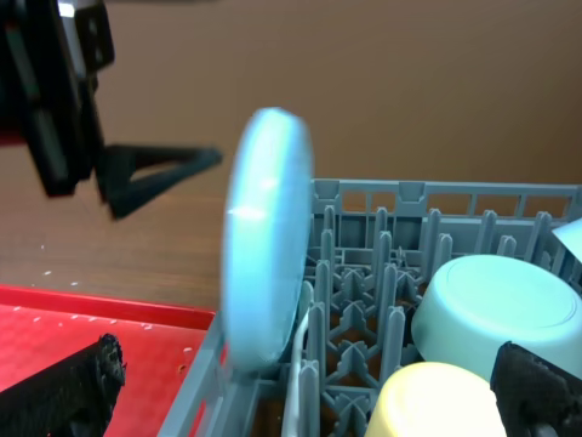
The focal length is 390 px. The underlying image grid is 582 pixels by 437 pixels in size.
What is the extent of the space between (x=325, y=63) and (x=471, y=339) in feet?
1.423

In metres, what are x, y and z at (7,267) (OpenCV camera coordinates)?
(-0.351, 0.061, 0.499)

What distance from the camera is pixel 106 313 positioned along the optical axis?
39.8 cm

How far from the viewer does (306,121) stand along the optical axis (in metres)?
0.596

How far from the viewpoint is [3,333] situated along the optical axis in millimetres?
382

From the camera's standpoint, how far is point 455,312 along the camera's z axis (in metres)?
0.255

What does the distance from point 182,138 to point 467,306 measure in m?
0.526

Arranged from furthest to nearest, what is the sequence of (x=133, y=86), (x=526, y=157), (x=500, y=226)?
(x=133, y=86) > (x=526, y=157) > (x=500, y=226)

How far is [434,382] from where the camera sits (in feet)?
0.552

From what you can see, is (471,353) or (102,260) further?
(102,260)

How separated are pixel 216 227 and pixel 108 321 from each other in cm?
21.7

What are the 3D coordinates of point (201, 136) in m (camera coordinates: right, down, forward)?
(-0.143, -0.132, 0.640)

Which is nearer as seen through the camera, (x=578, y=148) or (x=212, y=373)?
(x=212, y=373)

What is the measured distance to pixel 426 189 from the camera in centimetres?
42.9

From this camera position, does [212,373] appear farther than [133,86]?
No

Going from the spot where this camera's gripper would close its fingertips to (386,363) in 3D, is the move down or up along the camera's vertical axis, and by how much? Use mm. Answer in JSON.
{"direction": "down", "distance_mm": 66}

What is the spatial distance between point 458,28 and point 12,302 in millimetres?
617

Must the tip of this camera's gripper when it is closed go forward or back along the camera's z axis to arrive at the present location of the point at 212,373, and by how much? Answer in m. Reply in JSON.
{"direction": "forward", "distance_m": 0.127}

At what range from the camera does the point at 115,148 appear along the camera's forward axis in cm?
25.9

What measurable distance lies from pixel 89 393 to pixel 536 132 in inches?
24.27

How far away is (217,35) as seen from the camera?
568 mm

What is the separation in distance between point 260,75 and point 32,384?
1.849 feet

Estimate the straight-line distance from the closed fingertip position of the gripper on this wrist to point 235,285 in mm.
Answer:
120

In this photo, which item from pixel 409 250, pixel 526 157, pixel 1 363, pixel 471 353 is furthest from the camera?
pixel 526 157

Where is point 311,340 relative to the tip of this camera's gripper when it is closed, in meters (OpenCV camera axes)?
(0.010, 0.047, 0.170)

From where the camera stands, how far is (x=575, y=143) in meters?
0.532

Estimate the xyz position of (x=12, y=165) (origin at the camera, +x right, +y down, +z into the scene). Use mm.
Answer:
(-516, -98, 746)
